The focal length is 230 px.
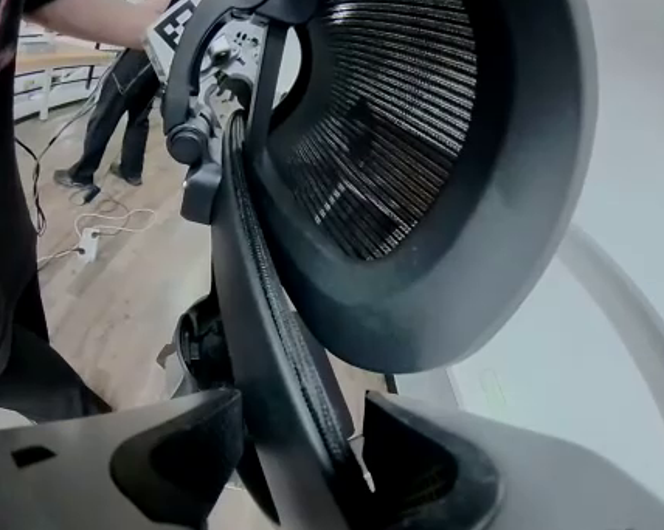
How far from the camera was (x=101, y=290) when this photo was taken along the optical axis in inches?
31.92

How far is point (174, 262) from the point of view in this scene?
45.88 inches

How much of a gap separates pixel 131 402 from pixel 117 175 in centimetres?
165.3

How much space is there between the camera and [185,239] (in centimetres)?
132.4

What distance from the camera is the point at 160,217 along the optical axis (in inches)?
51.88

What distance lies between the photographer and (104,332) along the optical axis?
0.718 metres

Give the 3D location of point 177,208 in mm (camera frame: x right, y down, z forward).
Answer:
(-1106, -425, 1467)

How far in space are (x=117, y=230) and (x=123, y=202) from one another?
293 mm

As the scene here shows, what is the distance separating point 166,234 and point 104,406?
1037 mm

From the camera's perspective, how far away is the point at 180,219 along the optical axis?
1415 millimetres

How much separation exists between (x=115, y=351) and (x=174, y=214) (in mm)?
1023

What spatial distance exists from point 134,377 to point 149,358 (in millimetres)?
104

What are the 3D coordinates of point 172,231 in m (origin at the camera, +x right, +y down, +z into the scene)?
(-1.018, -0.228, 1.308)

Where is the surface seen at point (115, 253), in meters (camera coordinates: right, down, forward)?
(-1.165, -0.079, 0.969)

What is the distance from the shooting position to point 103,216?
1050 mm

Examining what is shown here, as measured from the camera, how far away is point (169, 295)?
1.024 metres

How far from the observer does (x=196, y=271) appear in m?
1.217
